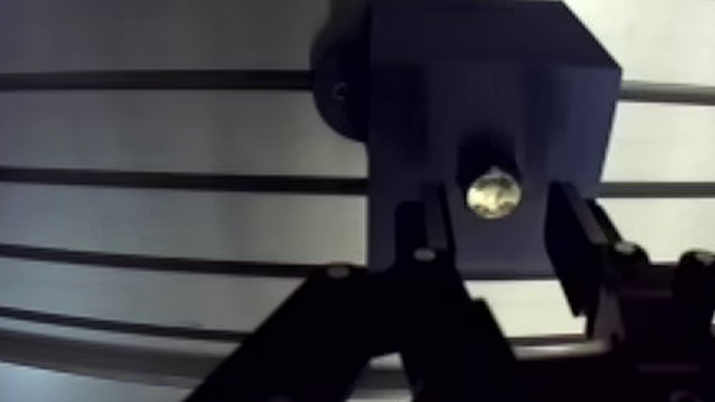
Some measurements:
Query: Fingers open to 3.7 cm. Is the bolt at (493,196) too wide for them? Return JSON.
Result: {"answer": false}
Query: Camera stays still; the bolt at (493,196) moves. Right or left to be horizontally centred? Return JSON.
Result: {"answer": "left"}
